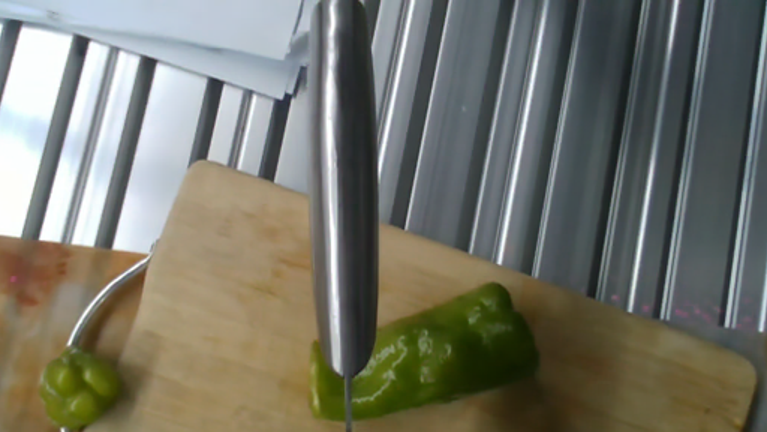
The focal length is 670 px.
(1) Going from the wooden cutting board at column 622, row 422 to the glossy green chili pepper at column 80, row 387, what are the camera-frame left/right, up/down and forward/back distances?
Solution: 27.8 centimeters left, 2.5 centimeters up and 3.3 centimeters back
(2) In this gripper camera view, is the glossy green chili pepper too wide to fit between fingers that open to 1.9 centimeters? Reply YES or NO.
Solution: YES
